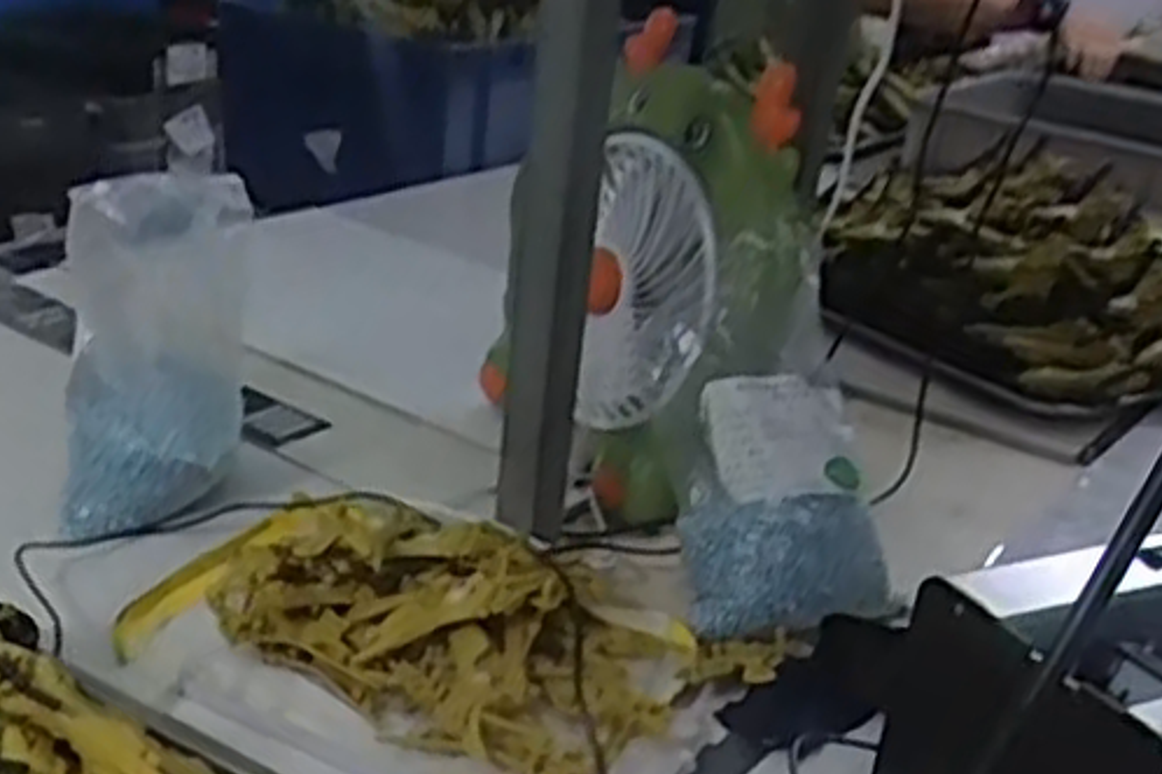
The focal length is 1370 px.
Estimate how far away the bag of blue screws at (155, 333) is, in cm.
78.2
